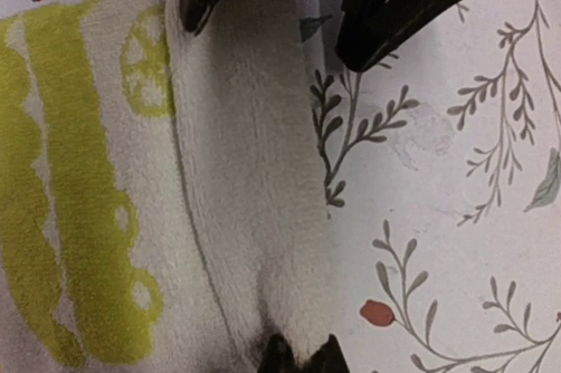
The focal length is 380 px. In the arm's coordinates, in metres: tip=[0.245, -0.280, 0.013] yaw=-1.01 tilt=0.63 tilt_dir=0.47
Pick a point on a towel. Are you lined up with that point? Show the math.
Towel: pixel (140, 231)
Spot straight below the gripper: (303, 349)
Error right in the picture ≈ -0.045 m
Error up in the picture ≈ 0.032 m
Picture right, in the arm's axes = (cos(yaw), sin(yaw)) = (cos(-1.01), sin(-1.01)) = (0.532, -0.847)
Picture up, in the arm's axes = (-sin(yaw), cos(yaw)) = (0.847, 0.532)
Move = error right × picture right + error up × picture up = -0.045 × (0.532, -0.847) + 0.032 × (0.847, 0.532) = (0.003, 0.055) m
New position = tip + move = (0.245, -0.280) + (0.003, 0.055) = (0.248, -0.225) m
Length of the move = √(0.003² + 0.055²) = 0.055 m
Lined up (within 0.02 m)? 0.055 ≥ 0.02, so no
